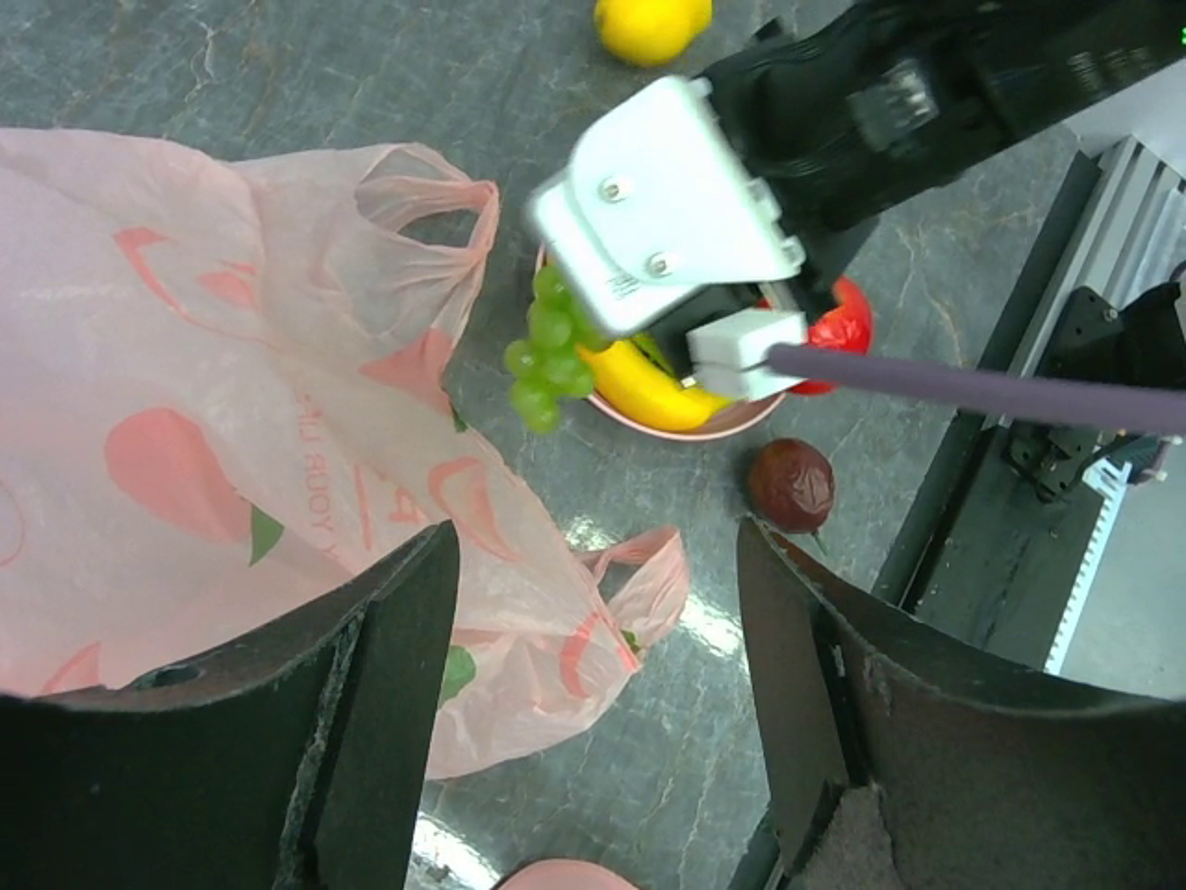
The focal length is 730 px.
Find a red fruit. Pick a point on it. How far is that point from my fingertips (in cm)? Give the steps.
Where the fingertips would meet: at (595, 539), depth: about 14.9 cm
Red fruit: at (792, 483), depth: about 46.3 cm
Ahead = object depth - fingertip depth = 46.3 - 14.9 = 31.4 cm
Right of the fingertips: about 12.2 cm
Down from the fingertips: about 0.3 cm
Distance = sqrt(ahead^2 + right^2 + down^2) = sqrt(31.4^2 + 12.2^2 + 0.3^2) = 33.7 cm
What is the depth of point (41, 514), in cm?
29.6
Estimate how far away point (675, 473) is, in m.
0.497
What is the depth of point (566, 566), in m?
0.327
